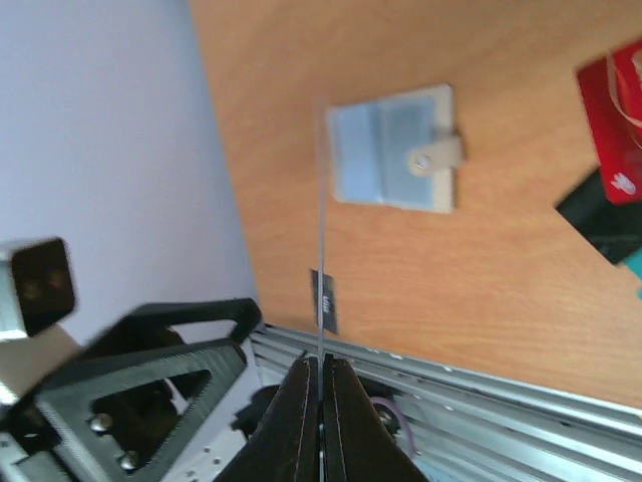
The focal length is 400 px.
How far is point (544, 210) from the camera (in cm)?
27.4
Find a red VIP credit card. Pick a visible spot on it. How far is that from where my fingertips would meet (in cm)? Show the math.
Where the fingertips would meet: pixel (320, 378), depth: about 9.5 cm
Red VIP credit card: pixel (609, 80), depth: about 22.7 cm
Ahead = object depth - fingertip depth = 22.7 - 9.5 = 13.2 cm
Right of the fingertips: about 16.9 cm
Down from the fingertips: about -12.5 cm
Total distance = sqrt(ahead^2 + right^2 + down^2) = sqrt(13.2^2 + 16.9^2 + (-12.5)^2) = 24.8 cm
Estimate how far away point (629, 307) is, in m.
0.244
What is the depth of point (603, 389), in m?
0.267
